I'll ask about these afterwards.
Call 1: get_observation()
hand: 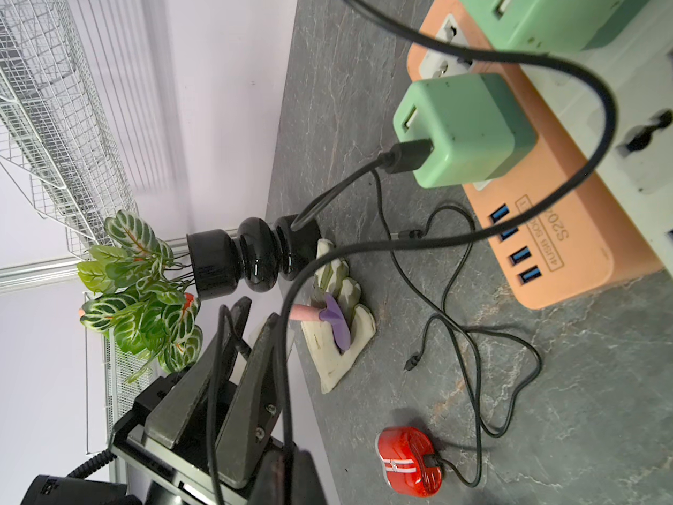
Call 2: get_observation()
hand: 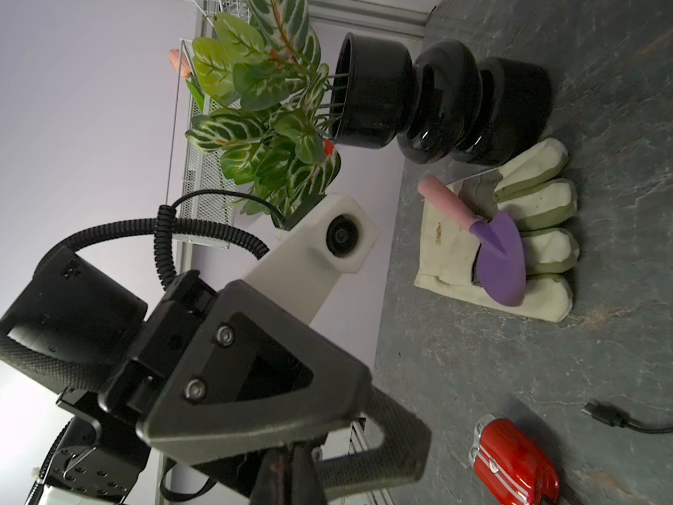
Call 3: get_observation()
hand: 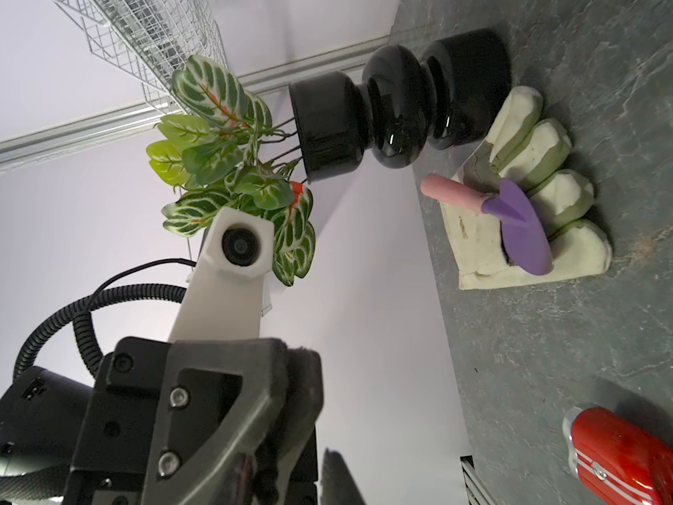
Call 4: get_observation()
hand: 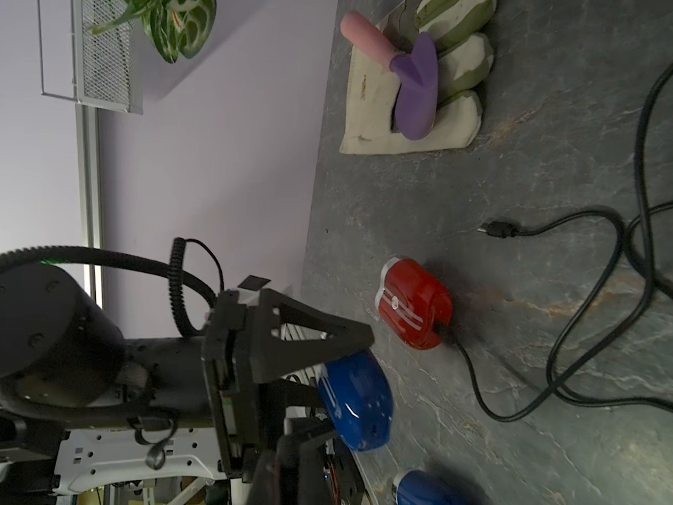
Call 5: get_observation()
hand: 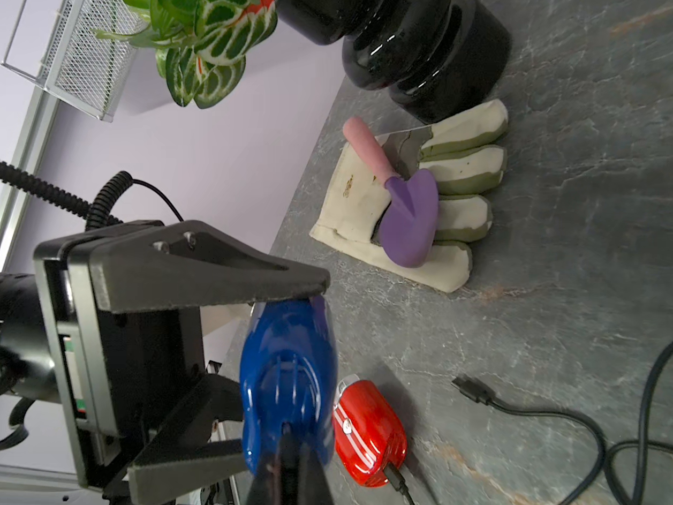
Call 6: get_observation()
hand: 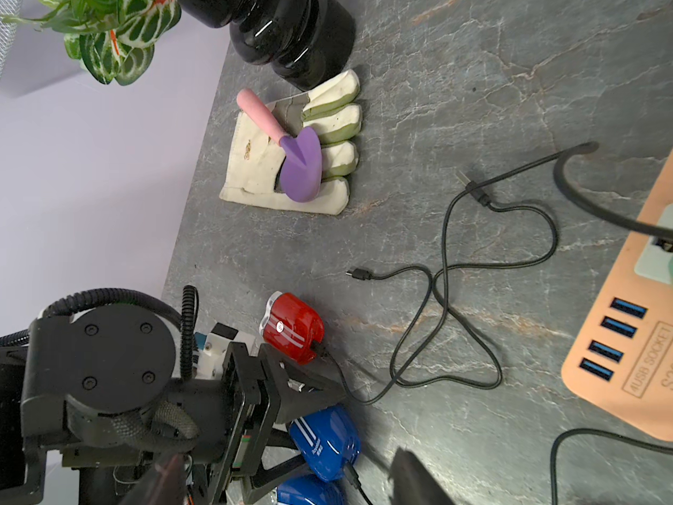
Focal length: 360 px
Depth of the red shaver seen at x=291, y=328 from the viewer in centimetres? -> About 34 cm
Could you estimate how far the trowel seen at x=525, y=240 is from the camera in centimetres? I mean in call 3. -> About 32 cm
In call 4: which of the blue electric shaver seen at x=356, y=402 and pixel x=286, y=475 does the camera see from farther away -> The blue electric shaver seen at x=356, y=402
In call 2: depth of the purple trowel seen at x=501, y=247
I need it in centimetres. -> About 37 cm
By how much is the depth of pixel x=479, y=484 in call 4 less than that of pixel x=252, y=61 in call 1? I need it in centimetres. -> 30 cm
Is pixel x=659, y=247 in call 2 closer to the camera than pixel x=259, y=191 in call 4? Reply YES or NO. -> YES
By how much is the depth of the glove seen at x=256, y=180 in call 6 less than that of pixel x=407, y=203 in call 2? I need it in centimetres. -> 17 cm
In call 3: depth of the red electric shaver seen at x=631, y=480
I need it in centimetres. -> About 23 cm
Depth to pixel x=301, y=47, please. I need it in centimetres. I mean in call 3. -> About 65 cm
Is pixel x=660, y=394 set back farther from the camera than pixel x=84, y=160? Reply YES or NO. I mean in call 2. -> NO
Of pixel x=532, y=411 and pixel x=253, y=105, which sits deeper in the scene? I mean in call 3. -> Pixel x=532, y=411
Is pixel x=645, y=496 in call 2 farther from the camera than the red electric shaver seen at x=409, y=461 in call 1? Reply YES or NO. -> NO
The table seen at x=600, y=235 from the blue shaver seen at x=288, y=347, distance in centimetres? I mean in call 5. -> About 19 cm
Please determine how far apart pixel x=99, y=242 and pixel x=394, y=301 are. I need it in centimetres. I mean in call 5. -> About 25 cm
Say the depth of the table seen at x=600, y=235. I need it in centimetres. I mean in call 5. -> About 22 cm
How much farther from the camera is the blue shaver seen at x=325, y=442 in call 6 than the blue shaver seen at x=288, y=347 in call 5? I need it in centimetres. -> 17 cm
